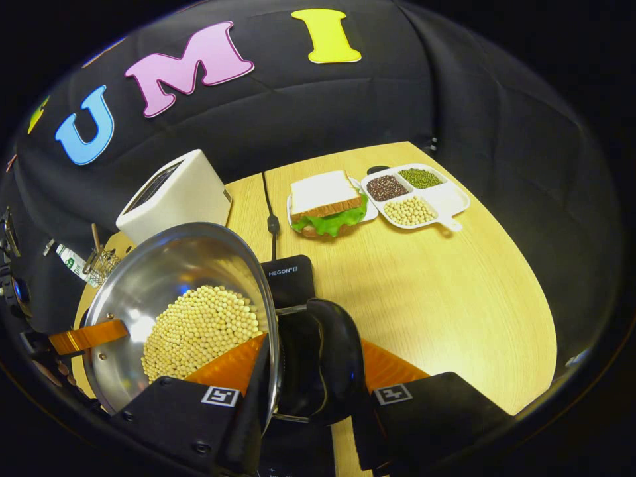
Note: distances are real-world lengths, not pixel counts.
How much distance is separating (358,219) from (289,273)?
0.121 m

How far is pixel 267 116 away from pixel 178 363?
63.1cm

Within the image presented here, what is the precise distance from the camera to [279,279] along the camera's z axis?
0.700 ft

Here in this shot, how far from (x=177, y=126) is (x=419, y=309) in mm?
707

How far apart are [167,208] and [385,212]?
30.2 cm

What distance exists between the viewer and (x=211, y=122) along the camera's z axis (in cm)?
45.3

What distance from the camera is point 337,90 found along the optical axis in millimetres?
460

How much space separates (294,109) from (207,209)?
40.9 centimetres

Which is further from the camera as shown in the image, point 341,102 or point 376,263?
point 341,102

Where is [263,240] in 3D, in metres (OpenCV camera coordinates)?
(-0.086, 0.004, 0.327)

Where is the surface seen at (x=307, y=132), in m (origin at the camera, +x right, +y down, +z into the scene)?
(-0.025, -0.358, 0.559)

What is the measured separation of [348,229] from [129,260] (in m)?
0.288

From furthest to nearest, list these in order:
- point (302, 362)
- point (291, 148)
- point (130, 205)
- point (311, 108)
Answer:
point (291, 148), point (311, 108), point (130, 205), point (302, 362)

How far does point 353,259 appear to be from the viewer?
0.858 feet

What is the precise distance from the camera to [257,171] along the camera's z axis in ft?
2.066

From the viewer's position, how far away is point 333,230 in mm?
274

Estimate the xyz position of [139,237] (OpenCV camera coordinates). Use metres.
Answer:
(-0.268, -0.004, 0.237)

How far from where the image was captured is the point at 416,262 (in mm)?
234

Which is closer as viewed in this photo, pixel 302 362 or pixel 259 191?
pixel 302 362

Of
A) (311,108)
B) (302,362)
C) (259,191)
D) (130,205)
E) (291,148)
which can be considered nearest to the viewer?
(302,362)

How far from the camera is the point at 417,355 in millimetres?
158

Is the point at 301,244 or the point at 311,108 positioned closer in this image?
the point at 301,244

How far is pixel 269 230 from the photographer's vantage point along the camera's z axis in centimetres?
31.9
